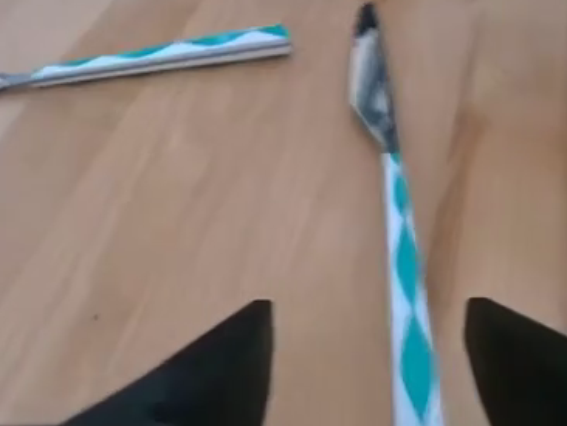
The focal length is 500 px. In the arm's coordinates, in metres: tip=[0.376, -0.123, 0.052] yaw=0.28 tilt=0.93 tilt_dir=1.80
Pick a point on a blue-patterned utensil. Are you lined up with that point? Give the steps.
Blue-patterned utensil: at (256, 42)
Going straight down, the gripper lands at: (342, 398)
Error right in the image ≈ -0.037 m
Error up in the image ≈ 0.157 m
Image right, in the arm's axes = (cos(yaw), sin(yaw)) = (cos(0.28), sin(0.28)) = (0.961, 0.276)
Image up, in the arm's axes = (-sin(yaw), cos(yaw)) = (-0.276, 0.961)
Move = error right × image right + error up × image up = -0.037 × (0.961, 0.276) + 0.157 × (-0.276, 0.961) = (-0.079, 0.141) m
Target = tip + move = (0.376, -0.123) + (-0.079, 0.141) = (0.297, 0.018) m
Distance to move = √((-0.079)² + 0.141²) = 0.162 m
Lined up (within 0.02 m)? 0.162 ≥ 0.02, so no
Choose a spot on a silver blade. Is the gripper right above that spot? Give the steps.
Silver blade: at (372, 104)
Going straight down, the gripper lands at: (342, 398)
Error right in the image ≈ 0.015 m
Error up in the image ≈ 0.126 m
Image right, in the arm's axes = (cos(yaw), sin(yaw)) = (cos(0.28), sin(0.28)) = (0.961, 0.276)
Image up, in the arm's axes = (-sin(yaw), cos(yaw)) = (-0.276, 0.961)
Move = error right × image right + error up × image up = 0.015 × (0.961, 0.276) + 0.126 × (-0.276, 0.961) = (-0.020, 0.125) m
Target = tip + move = (0.376, -0.123) + (-0.020, 0.125) = (0.356, 0.002) m
Distance to move = √((-0.020)² + 0.125²) = 0.127 m
Lined up (within 0.02 m)? 0.127 ≥ 0.02, so no
